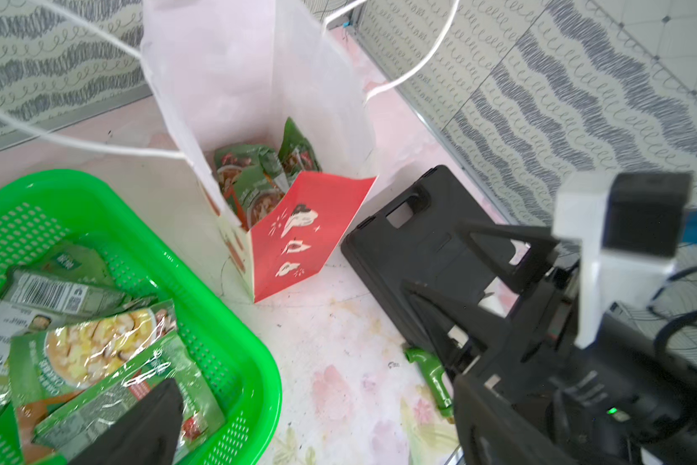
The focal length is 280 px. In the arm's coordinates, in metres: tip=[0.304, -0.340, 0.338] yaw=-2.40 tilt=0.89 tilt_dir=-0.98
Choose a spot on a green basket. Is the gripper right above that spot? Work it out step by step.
Green basket: at (52, 204)
Going straight down, the gripper lands at: (278, 372)
Error right in the image ≈ -0.278 m
Error up in the image ≈ 0.172 m
Image right, in the arm's axes = (cos(yaw), sin(yaw)) = (cos(-2.40), sin(-2.40)) = (-0.737, -0.675)
Image up, in the arm's axes = (-sin(yaw), cos(yaw)) = (0.675, -0.737)
Move = error right * image right + error up * image up = -0.278 * (-0.737, -0.675) + 0.172 * (0.675, -0.737) = (0.321, 0.061) m
New position = tip + move = (0.304, -0.340) + (0.321, 0.061) = (0.625, -0.279) m
Length of the move = sqrt(0.321^2 + 0.061^2) = 0.327 m
Lined up (within 0.02 m)? 0.327 >= 0.02, so no
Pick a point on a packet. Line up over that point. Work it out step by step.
Packet: at (72, 429)
Going straight down, the gripper lands at: (278, 372)
Error right in the image ≈ -0.207 m
Error up in the image ≈ -0.051 m
Image right, in the arm's axes = (cos(yaw), sin(yaw)) = (cos(-2.40), sin(-2.40)) = (-0.737, -0.675)
Image up, in the arm's axes = (-sin(yaw), cos(yaw)) = (0.675, -0.737)
Move = error right * image right + error up * image up = -0.207 * (-0.737, -0.675) + (-0.051) * (0.675, -0.737) = (0.118, 0.177) m
New position = tip + move = (0.304, -0.340) + (0.118, 0.177) = (0.422, -0.163) m
Length of the move = sqrt(0.118^2 + 0.177^2) = 0.213 m
Lined up before moving (within 0.02 m)? 0.213 >= 0.02, so no
